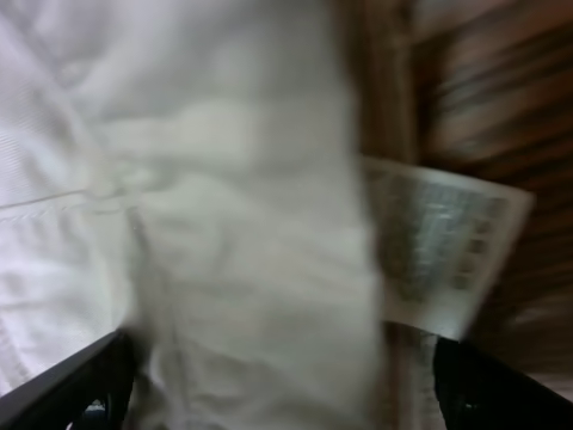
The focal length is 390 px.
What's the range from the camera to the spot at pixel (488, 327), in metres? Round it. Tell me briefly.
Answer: Estimated at 0.09 meters.
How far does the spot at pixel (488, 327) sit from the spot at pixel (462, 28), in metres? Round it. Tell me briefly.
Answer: Roughly 0.06 meters in a straight line.
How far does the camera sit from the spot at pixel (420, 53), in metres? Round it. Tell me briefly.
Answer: Its depth is about 0.07 meters.
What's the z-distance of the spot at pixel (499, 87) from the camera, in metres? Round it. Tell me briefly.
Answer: 0.07 meters.
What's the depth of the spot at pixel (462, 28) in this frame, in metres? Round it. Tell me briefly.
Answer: Looks like 0.07 meters.
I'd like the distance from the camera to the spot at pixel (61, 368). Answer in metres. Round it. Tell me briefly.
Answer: 0.07 meters or so.
